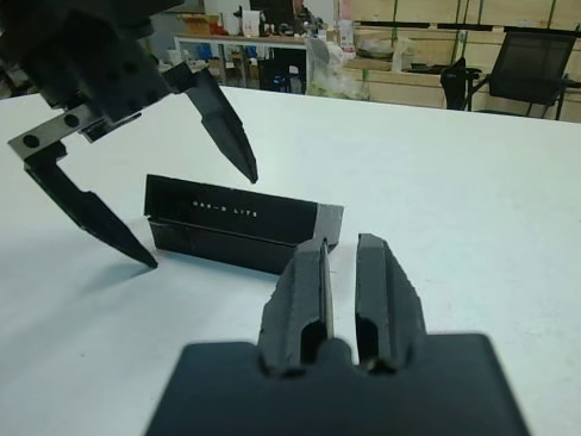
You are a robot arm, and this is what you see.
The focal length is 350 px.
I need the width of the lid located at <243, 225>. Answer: The lid located at <243, 225> has a width of 2.5 cm.
